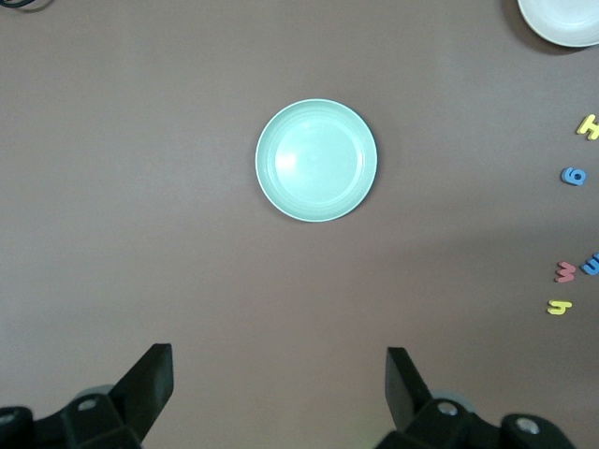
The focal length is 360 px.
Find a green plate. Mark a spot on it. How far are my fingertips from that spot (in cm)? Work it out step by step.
Where the fingertips would meet: at (279, 365), depth ≈ 16.4 cm
Green plate: at (317, 159), depth ≈ 61.5 cm
Ahead = object depth − fingertip depth = 61.5 − 16.4 = 45.1 cm
Right of the fingertips ≈ 3.6 cm
Down from the fingertips ≈ -17.9 cm
Total distance = √(ahead² + right² + down²) = √(45.1² + 3.6² + (-17.9)²) = 48.7 cm
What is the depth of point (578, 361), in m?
0.636
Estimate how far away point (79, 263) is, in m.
0.677
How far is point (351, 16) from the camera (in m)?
0.586
